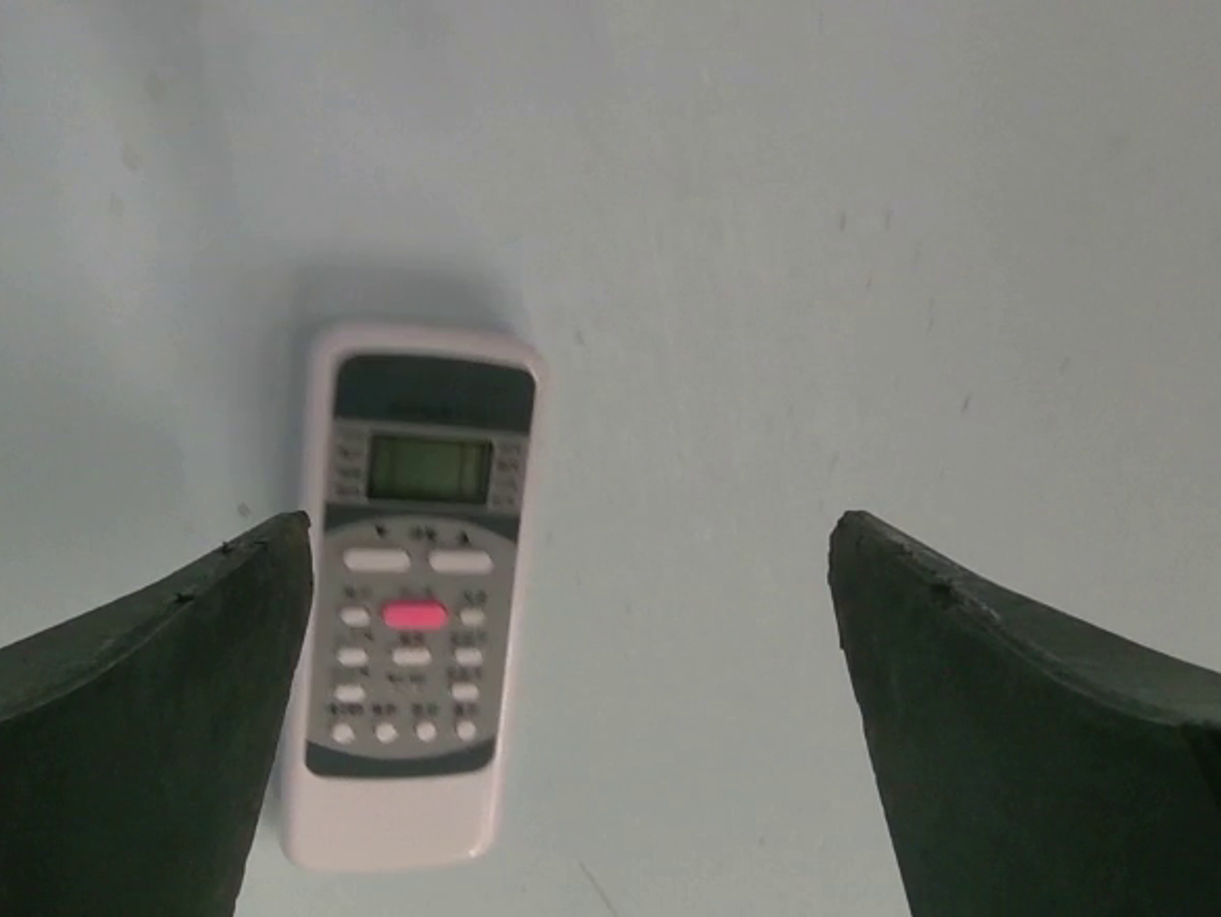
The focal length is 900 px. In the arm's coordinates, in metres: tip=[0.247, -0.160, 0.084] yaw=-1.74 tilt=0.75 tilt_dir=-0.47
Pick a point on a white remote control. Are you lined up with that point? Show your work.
White remote control: at (421, 390)
Spot straight below the gripper: (502, 457)
Offset right in the picture ~ -0.018 m
Offset up in the picture ~ 0.016 m
Picture right, in the arm's axes = (cos(yaw), sin(yaw)) = (cos(-1.74), sin(-1.74)) = (-0.168, -0.986)
Picture up, in the arm's axes = (-sin(yaw), cos(yaw)) = (0.986, -0.168)
Move = offset right * picture right + offset up * picture up = -0.018 * (-0.168, -0.986) + 0.016 * (0.986, -0.168) = (0.019, 0.015) m
New position = tip + move = (0.247, -0.160) + (0.019, 0.015) = (0.266, -0.145) m
Length of the move = sqrt(0.019**2 + 0.015**2) = 0.024 m
Lined up (within 0.02 m)? 0.024 >= 0.02, so no
